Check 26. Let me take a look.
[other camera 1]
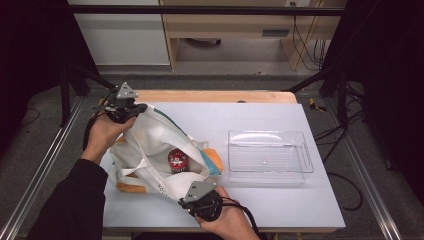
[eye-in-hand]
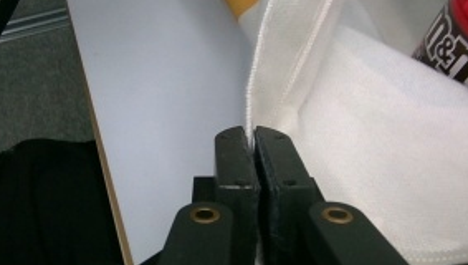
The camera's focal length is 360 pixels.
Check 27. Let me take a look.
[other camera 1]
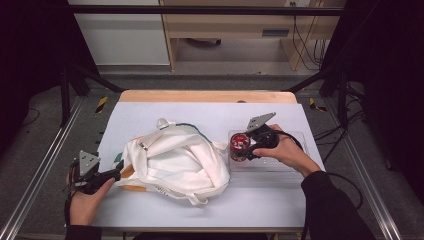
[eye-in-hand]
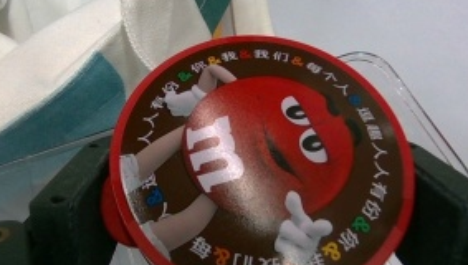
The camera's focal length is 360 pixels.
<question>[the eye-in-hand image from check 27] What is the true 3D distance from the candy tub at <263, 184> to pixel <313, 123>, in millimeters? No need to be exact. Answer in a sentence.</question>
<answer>It comes to 19mm.</answer>
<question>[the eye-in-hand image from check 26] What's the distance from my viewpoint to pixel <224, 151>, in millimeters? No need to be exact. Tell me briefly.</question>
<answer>Approximately 96mm.</answer>
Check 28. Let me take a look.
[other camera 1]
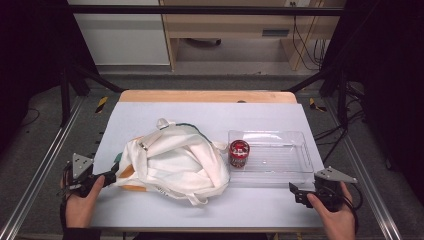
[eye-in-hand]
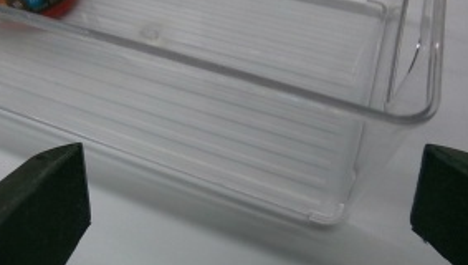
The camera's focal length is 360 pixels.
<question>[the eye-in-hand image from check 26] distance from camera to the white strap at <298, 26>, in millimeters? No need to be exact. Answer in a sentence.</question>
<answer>It's about 139mm away.</answer>
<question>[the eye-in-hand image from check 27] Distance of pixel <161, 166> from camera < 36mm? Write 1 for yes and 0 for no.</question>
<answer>0</answer>
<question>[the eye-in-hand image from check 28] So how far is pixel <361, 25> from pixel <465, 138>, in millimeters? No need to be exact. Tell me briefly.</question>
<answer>~87mm</answer>
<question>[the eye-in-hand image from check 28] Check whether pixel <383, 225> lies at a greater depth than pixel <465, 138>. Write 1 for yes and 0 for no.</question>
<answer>0</answer>
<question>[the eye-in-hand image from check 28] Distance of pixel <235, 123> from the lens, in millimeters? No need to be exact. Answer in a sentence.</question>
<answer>The camera is 182mm from pixel <235, 123>.</answer>
